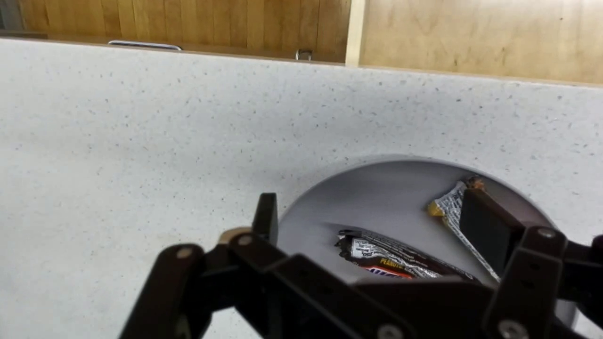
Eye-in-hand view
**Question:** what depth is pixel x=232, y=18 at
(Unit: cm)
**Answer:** 110.8 centimeters.

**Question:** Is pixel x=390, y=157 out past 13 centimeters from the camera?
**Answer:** Yes.

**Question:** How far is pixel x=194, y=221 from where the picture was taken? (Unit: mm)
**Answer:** 344 millimeters.

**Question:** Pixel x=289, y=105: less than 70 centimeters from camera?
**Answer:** Yes.

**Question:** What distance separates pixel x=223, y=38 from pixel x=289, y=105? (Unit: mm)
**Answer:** 963 millimeters.

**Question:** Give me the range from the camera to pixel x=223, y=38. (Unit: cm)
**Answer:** 113.6 centimeters.

